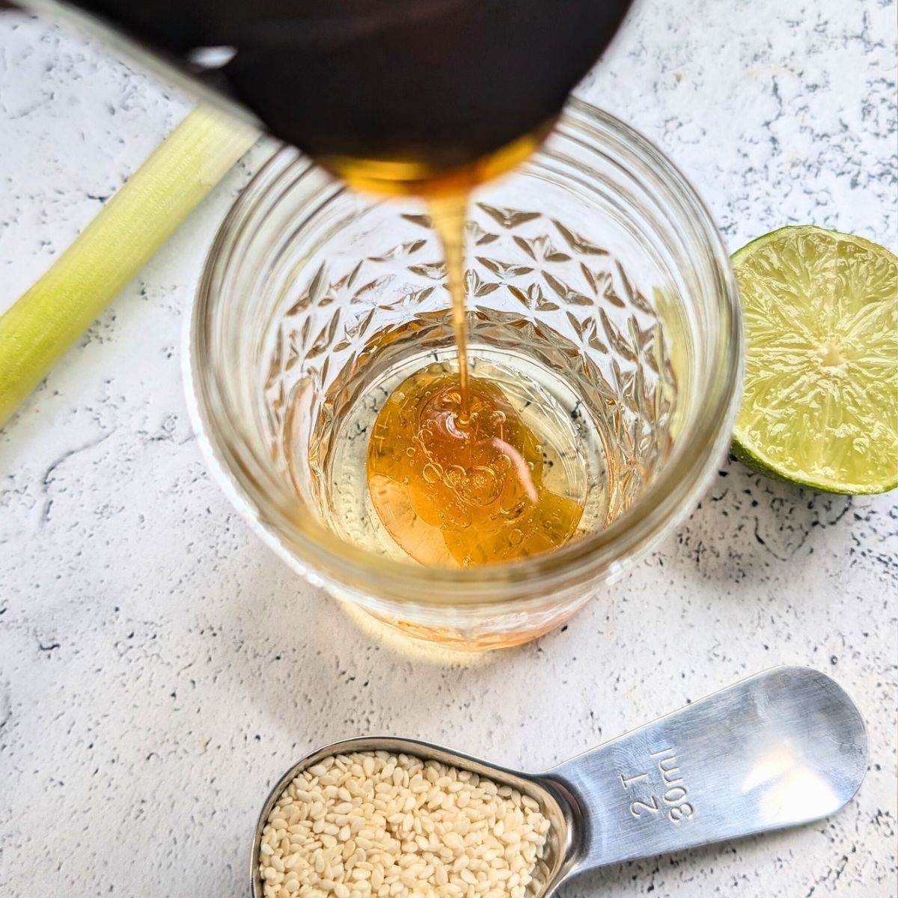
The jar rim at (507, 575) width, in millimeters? 65 millimeters or so.
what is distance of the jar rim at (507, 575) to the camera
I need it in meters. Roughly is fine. About 0.17 meters.
